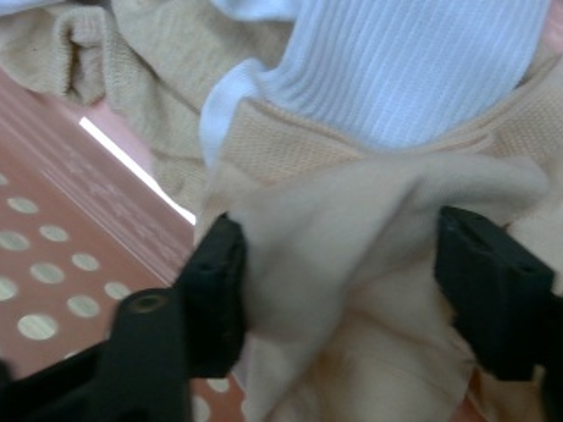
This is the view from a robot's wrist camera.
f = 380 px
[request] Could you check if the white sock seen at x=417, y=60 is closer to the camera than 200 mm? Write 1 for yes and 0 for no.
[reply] 1
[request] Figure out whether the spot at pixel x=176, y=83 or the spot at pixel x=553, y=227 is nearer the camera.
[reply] Comparing the spot at pixel x=553, y=227 with the spot at pixel x=176, y=83, the nearer to the camera is the spot at pixel x=553, y=227.
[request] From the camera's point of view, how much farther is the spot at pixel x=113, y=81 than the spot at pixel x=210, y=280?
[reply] The additional distance from the camera to the spot at pixel x=113, y=81, beyond the spot at pixel x=210, y=280, is 61 mm.
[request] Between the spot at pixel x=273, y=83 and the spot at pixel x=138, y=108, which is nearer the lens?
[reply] Between the spot at pixel x=138, y=108 and the spot at pixel x=273, y=83, the lens is nearest to the spot at pixel x=273, y=83.
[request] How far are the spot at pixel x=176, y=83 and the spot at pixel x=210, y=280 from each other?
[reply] From the spot at pixel x=176, y=83 to the spot at pixel x=210, y=280 it is 77 mm.
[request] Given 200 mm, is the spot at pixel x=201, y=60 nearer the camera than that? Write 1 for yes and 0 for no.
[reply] 1
